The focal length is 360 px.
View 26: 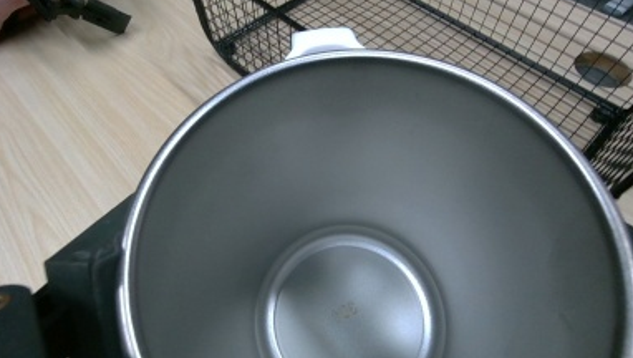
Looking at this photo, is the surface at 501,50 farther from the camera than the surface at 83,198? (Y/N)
Y
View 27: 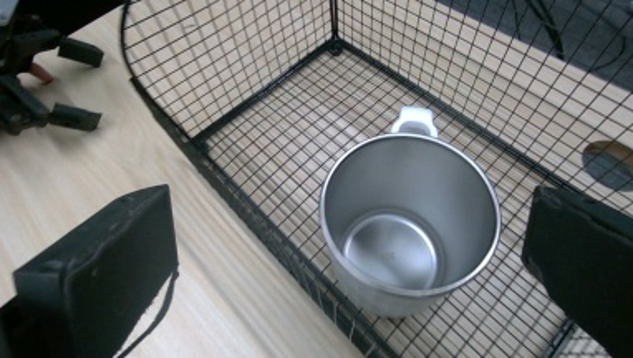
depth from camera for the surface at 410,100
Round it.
14 inches
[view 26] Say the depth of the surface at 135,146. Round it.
12 inches
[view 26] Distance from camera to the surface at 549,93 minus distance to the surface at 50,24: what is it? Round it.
-3 inches
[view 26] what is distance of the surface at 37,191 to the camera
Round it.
11 inches
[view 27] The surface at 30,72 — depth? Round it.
15 inches
